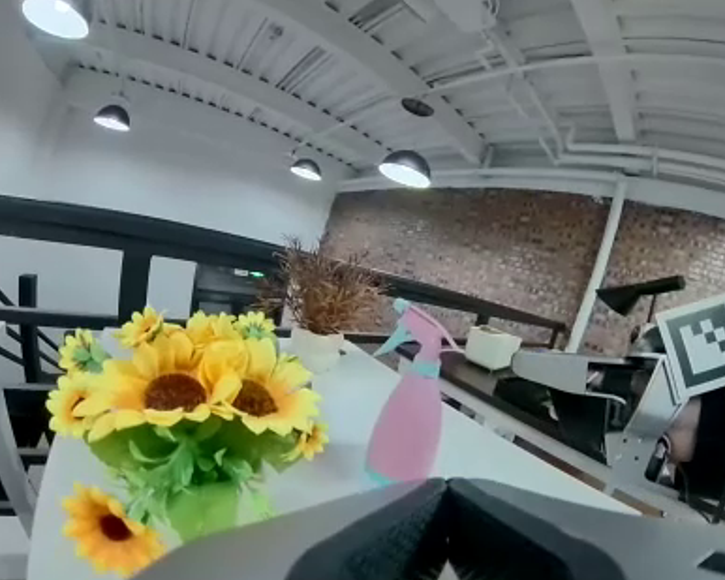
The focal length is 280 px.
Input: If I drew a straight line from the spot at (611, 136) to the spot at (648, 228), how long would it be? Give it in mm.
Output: around 941 mm
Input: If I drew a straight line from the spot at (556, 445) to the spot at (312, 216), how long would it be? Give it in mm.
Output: around 5142 mm
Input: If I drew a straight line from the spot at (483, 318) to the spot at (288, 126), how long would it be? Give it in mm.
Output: around 4240 mm
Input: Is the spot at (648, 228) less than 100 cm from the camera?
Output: no
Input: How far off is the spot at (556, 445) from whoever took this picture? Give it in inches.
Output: around 18.2 in
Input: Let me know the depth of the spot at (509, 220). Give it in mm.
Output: around 2845 mm
